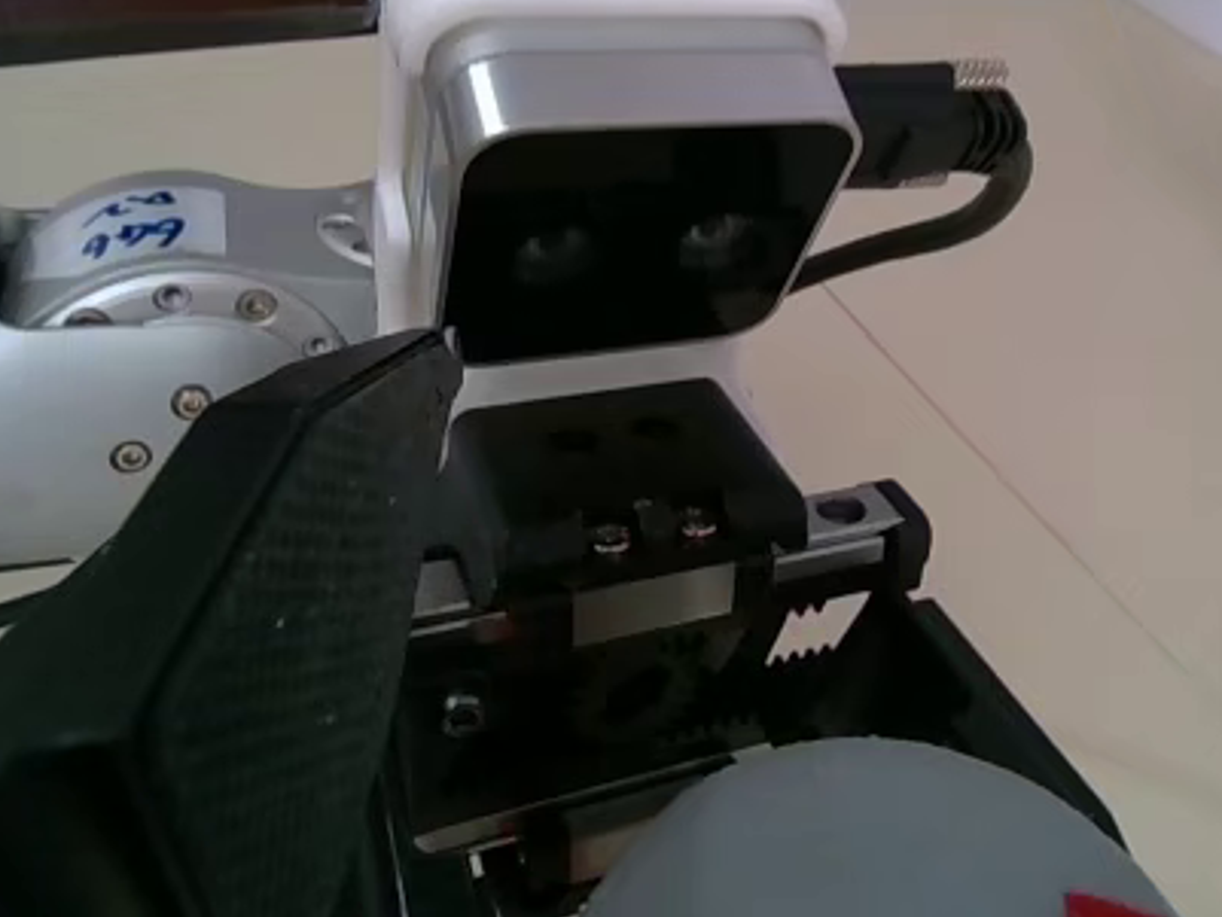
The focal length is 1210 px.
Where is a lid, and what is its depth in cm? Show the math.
Location: (845, 897)
Edge pixels: (607, 878), (1150, 878)
Apparent size = 1150 − 607 = 543 px
Actual size ≈ 4.0 cm
Distance = focal length × actual size ÷ apparent size = 1210 × 4.0 ÷ 543 = 8.9 cm
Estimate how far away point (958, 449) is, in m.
0.442
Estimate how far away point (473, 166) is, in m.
0.110
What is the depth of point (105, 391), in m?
0.173
